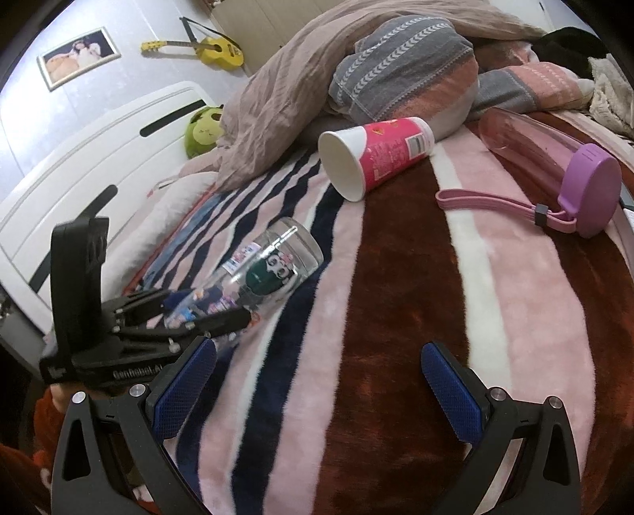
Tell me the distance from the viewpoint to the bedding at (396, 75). 238 millimeters
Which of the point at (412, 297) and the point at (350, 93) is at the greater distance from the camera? the point at (350, 93)
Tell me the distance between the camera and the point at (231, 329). 171 millimeters
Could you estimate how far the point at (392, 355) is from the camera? 125 millimeters
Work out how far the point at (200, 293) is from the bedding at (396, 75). 353 millimeters
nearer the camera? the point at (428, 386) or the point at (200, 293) the point at (428, 386)
